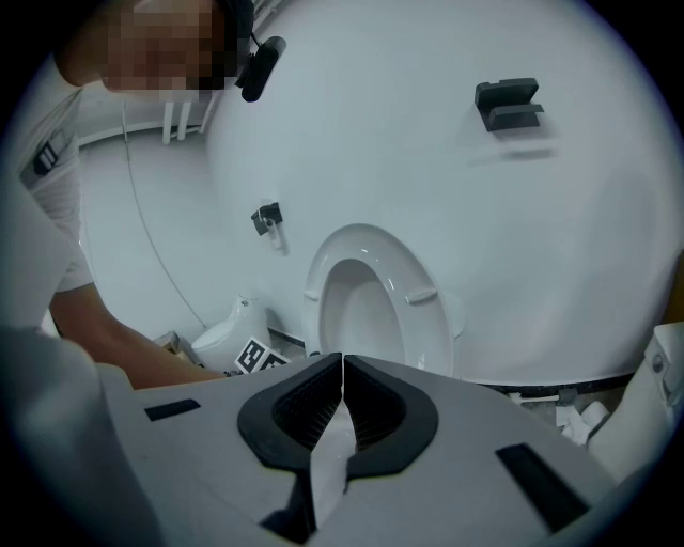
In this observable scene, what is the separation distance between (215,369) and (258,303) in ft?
1.940

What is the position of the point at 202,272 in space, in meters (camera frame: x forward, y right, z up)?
(1.292, -1.392, 0.036)

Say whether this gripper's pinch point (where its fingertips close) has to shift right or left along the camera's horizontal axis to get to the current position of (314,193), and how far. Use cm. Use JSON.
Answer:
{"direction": "left", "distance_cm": 12.1}

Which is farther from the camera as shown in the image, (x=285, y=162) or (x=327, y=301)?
(x=285, y=162)

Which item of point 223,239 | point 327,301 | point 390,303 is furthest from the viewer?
point 223,239

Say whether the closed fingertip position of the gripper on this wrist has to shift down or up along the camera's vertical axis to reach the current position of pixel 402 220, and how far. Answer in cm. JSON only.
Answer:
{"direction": "up", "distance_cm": 23.6}

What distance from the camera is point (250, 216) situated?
1.036 m

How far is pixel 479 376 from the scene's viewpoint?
0.502 meters

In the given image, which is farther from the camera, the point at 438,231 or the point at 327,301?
the point at 438,231

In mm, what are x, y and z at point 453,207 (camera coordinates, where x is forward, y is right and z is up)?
(392, 314, 198)

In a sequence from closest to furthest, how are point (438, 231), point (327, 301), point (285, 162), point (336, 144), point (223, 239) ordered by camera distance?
point (327, 301) → point (438, 231) → point (336, 144) → point (285, 162) → point (223, 239)

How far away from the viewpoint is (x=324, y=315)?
406 millimetres

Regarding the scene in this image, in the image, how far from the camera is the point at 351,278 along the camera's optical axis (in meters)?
0.332

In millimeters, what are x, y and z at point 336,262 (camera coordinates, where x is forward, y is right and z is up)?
(329, -16, 29)

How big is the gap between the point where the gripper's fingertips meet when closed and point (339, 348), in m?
0.328

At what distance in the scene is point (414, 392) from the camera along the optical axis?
0.060m

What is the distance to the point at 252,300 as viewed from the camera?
112.8 cm

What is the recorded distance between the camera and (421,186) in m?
0.420

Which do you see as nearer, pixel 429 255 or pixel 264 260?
pixel 429 255

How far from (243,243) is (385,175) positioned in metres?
1.284

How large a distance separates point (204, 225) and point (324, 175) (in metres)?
1.533

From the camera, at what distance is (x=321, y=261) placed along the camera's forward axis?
1.185ft

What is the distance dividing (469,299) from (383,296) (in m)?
0.374

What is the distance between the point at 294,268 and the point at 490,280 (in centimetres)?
92.6

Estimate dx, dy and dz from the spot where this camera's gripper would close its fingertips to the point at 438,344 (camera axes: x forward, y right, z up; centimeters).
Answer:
(13.3, 16.7, -6.2)

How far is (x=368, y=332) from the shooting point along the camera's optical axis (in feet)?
1.102

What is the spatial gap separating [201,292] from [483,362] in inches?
83.22
